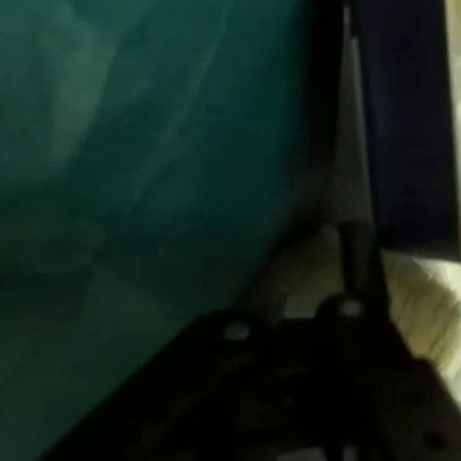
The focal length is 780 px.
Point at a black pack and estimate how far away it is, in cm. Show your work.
Pixel: (400, 14)
Endpoints: (346, 24), (446, 18)
Apparent span = √((446 - 346)² + (24 - 18)²) = 100 px
Actual span ≈ 2.0 cm
Distance = focal length × actual span / apparent span = 780 × 2.0 / 100 = 15.6 cm
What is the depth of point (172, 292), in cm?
14.4
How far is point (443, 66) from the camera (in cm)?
14.7
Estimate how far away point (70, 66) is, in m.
0.121
